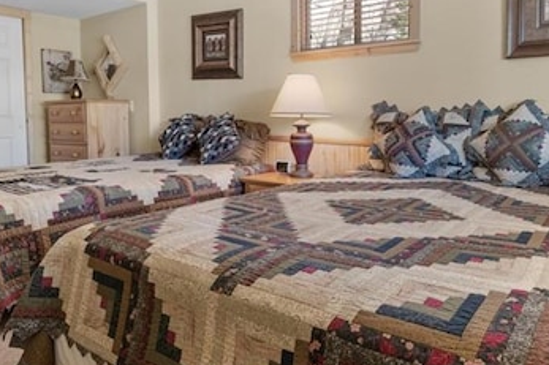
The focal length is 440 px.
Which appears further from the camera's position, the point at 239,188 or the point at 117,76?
the point at 117,76

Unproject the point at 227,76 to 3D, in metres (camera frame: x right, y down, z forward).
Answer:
(-0.40, -0.93, 3.77)

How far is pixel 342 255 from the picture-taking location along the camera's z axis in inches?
43.8

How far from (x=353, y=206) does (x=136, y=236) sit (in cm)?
81

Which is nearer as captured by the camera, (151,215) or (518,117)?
(151,215)

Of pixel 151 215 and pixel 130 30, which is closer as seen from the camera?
pixel 151 215

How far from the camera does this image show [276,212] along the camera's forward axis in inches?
63.5

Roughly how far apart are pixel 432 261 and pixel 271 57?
2705mm

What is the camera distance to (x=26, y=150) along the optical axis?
4872 mm

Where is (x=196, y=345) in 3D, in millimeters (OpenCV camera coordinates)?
(-173, 370, 1063)

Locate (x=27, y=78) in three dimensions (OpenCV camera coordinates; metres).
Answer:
(-2.58, -1.12, 4.74)

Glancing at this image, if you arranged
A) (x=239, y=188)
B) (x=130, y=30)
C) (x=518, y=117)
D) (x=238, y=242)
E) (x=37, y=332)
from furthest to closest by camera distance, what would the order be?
1. (x=130, y=30)
2. (x=239, y=188)
3. (x=518, y=117)
4. (x=37, y=332)
5. (x=238, y=242)

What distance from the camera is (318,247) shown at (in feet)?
3.87

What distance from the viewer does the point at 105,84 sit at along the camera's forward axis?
4.74m

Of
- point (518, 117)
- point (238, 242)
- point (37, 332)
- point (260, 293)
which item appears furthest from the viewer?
point (518, 117)

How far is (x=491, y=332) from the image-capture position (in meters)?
0.72

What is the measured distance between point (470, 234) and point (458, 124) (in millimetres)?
1285

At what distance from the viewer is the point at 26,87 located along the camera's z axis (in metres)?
4.76

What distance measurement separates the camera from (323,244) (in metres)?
1.21

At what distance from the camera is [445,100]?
2580 millimetres

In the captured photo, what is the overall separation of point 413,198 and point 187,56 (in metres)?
2.95

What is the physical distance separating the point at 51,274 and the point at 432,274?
116cm

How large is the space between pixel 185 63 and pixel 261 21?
39.6 inches
